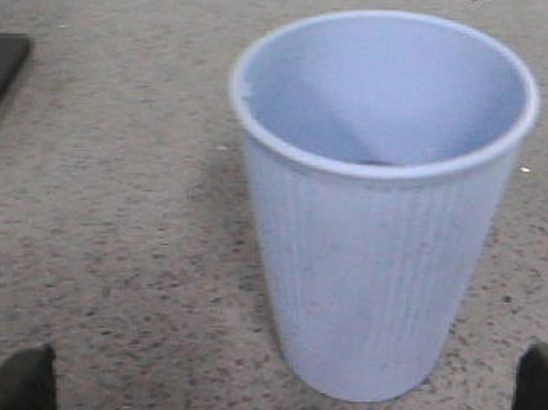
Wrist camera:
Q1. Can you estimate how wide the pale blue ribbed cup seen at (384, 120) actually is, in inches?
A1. 2.8 inches

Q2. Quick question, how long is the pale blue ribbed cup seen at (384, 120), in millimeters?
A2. 114 millimeters

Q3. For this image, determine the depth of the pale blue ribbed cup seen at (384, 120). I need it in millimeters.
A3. 267 millimeters

